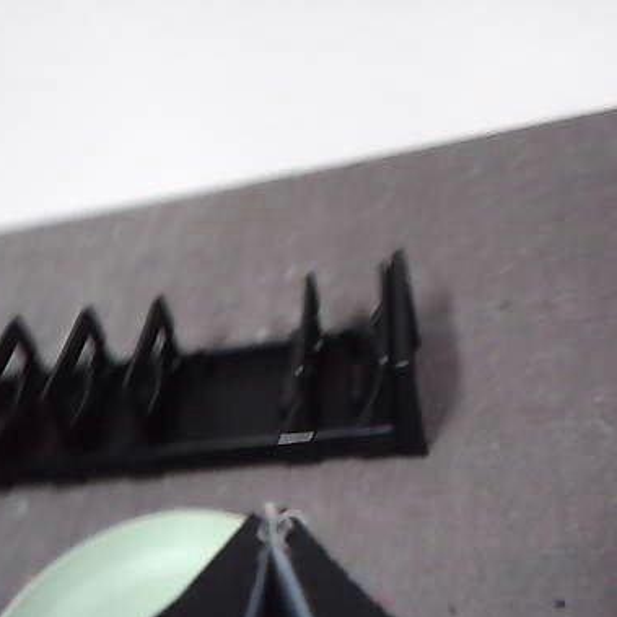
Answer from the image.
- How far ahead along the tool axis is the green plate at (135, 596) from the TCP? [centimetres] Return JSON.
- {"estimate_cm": 24.7}
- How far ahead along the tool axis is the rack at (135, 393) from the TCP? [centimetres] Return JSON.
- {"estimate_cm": 33.3}
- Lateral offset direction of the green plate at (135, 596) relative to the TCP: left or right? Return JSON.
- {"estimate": "left"}
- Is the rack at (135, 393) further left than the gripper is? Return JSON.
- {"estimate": true}
